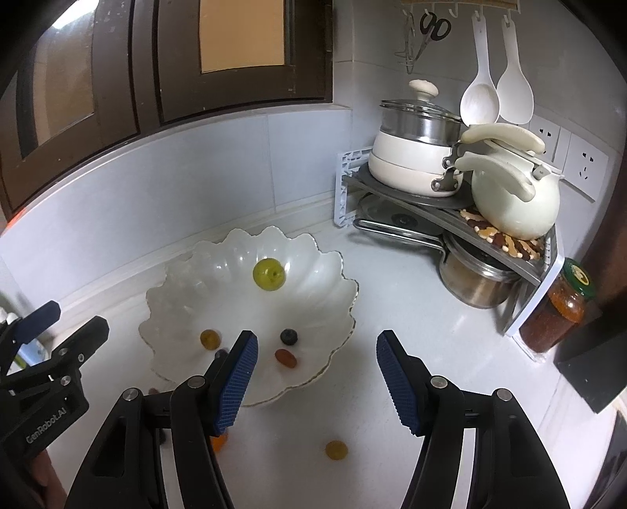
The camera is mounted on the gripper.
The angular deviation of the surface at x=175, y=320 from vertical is 41 deg.
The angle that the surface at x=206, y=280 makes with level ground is 45 deg.
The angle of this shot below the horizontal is 38 deg.
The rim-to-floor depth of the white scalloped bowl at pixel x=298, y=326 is 59 millimetres.
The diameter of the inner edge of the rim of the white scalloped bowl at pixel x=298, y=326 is 264 millimetres.
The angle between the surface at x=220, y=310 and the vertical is 84 deg.
